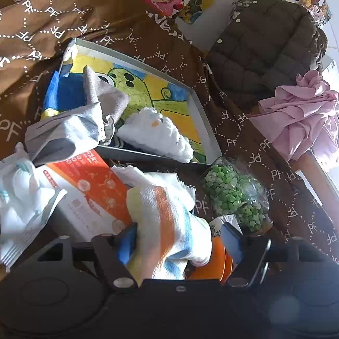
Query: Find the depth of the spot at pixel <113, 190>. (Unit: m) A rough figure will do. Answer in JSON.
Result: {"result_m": 0.19}
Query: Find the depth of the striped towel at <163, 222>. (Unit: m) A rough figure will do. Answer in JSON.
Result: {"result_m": 0.13}
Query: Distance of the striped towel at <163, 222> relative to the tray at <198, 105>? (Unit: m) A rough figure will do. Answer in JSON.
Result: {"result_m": 0.44}
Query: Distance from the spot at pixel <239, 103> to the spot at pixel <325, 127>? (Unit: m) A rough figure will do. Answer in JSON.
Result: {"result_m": 0.35}
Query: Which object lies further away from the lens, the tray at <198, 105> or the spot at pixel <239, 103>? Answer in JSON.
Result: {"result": "spot at pixel <239, 103>"}
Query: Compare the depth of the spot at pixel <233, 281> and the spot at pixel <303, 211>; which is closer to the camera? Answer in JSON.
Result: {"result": "spot at pixel <233, 281>"}
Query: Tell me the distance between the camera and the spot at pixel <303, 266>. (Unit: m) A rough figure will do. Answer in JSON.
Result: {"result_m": 0.06}
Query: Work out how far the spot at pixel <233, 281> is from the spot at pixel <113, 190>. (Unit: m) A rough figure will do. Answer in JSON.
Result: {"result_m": 0.15}
